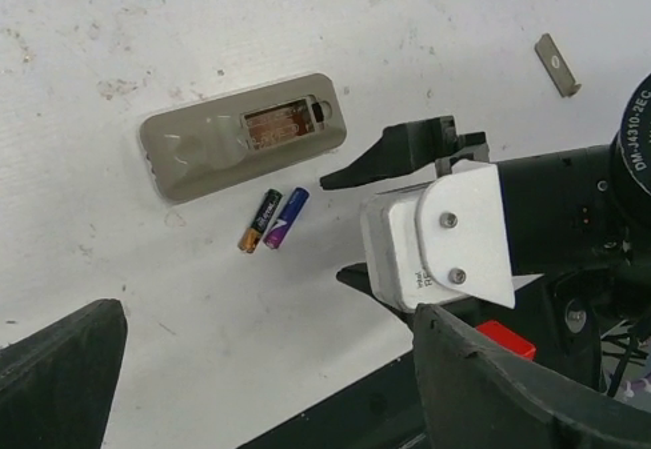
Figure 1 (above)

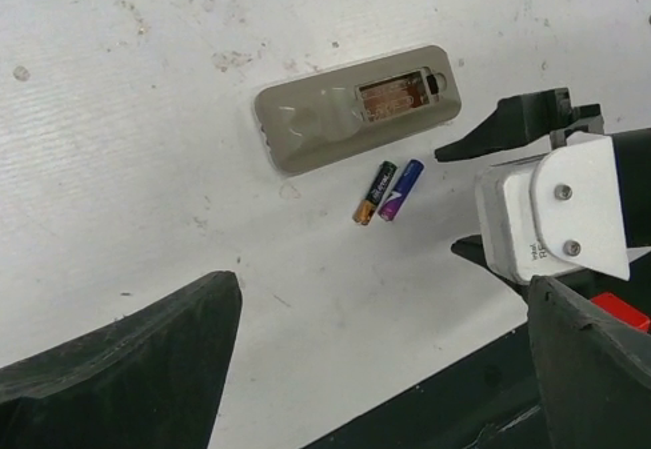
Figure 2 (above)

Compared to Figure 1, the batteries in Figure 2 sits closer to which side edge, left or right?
right

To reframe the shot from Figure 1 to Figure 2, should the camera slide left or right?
left

